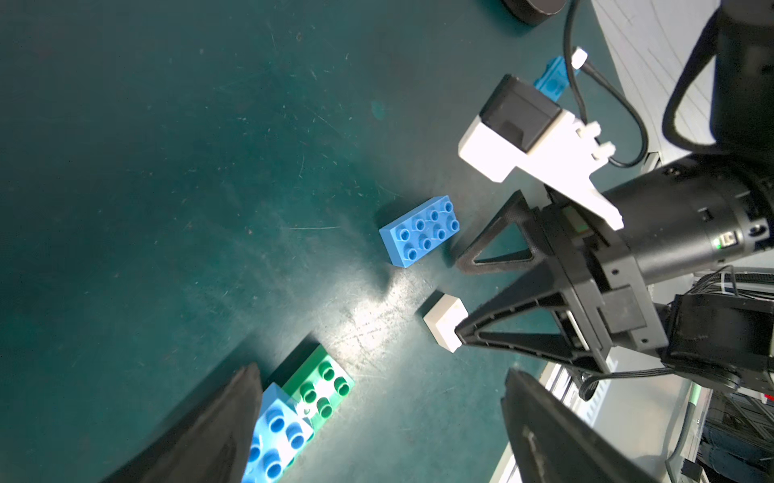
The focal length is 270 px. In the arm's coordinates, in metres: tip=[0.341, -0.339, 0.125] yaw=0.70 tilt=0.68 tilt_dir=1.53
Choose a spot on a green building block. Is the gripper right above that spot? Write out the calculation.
Green building block: at (318, 386)
Where the gripper would land: (309, 313)
Offset right in the picture ≈ 0.001 m
Offset up in the picture ≈ -0.040 m
Picture right, in the arm's axes = (cos(yaw), sin(yaw)) = (cos(0.70), sin(0.70)) = (0.765, 0.644)
Picture up, in the arm's axes = (-sin(yaw), cos(yaw)) = (-0.644, 0.765)
Move = offset right · picture right + offset up · picture up = 0.001 · (0.765, 0.644) + (-0.040) · (-0.644, 0.765) = (0.027, -0.030) m
Target = tip + move = (0.341, -0.339) + (0.027, -0.030) = (0.368, -0.369) m
Distance to move = √(0.027² + (-0.030)²) = 0.040 m
Lined up (within 0.02 m)? 0.040 ≥ 0.02, so no
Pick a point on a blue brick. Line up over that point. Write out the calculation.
Blue brick: at (428, 225)
Where the gripper would land: (309, 313)
Offset right in the picture ≈ 0.093 m
Offset up in the picture ≈ 0.059 m
Picture right, in the arm's axes = (cos(yaw), sin(yaw)) = (cos(0.70), sin(0.70)) = (0.765, 0.644)
Picture up, in the arm's axes = (-sin(yaw), cos(yaw)) = (-0.644, 0.765)
Move = offset right · picture right + offset up · picture up = 0.093 · (0.765, 0.644) + 0.059 · (-0.644, 0.765) = (0.033, 0.105) m
Target = tip + move = (0.341, -0.339) + (0.033, 0.105) = (0.374, -0.234) m
Distance to move = √(0.033² + 0.105²) = 0.110 m
Lined up before moving (within 0.02 m)? 0.110 ≥ 0.02, so no
